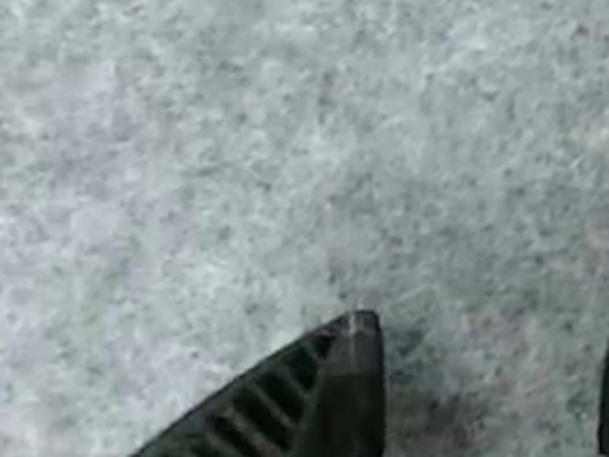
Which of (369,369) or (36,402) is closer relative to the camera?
(369,369)

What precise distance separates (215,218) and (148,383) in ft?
0.07

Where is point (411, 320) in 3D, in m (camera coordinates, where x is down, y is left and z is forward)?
(0.011, -0.013, 0.125)

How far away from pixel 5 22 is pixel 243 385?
5.3 cm

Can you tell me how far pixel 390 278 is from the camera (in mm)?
125

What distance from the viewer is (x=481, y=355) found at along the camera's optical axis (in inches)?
4.89

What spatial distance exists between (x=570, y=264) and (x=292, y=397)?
0.118ft

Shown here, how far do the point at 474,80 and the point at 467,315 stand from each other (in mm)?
28

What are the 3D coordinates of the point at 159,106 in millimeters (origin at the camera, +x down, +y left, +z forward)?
(-15, 17, 127)

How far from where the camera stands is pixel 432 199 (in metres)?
0.12

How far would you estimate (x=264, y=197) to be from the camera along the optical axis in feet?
0.41

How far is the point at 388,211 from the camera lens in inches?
4.89

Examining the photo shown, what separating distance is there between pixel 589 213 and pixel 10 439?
0.07 metres

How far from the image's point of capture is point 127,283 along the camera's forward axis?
0.13 metres

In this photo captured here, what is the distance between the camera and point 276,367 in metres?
0.11

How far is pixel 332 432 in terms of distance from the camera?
0.373ft

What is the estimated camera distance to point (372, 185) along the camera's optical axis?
124 mm

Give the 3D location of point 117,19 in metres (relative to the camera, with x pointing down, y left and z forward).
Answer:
(-0.025, 0.022, 0.127)

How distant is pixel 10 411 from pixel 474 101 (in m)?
0.07
